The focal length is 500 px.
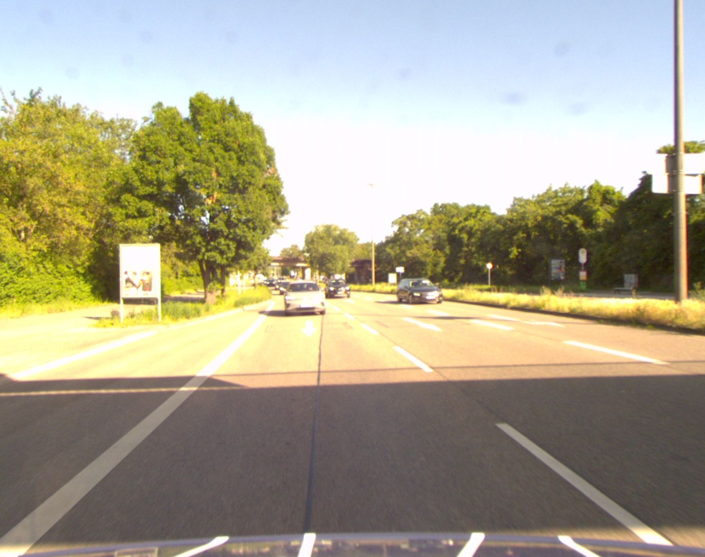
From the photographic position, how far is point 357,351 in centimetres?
1080

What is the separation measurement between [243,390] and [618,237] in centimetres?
4664

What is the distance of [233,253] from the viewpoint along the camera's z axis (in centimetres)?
2713

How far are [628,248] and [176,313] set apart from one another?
41.4 metres

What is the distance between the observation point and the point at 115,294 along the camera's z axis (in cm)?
3318

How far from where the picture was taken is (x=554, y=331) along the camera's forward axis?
1355 centimetres

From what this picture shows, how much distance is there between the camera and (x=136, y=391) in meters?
7.62

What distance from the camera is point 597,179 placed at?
175 ft

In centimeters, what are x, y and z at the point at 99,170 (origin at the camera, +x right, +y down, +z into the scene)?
(-1639, -691, 3058)

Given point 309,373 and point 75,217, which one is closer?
point 309,373

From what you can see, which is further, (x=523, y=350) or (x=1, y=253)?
(x=1, y=253)

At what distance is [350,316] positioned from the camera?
20252 millimetres

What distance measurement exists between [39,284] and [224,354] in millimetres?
16652

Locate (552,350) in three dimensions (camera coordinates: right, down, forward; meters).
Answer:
(3.98, 1.47, 10.48)

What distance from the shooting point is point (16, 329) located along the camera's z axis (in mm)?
16093

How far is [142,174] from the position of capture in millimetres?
24776

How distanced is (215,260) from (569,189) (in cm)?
4464

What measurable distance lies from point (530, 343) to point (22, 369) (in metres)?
10.5

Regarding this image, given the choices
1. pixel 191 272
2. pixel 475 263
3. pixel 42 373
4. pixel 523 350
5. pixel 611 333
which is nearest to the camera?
pixel 42 373

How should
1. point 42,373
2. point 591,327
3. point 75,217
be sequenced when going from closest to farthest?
1. point 42,373
2. point 591,327
3. point 75,217

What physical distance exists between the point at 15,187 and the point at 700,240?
4376cm

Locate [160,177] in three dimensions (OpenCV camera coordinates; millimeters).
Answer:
(-10009, -5150, 24780)

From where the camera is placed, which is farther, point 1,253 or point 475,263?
point 475,263
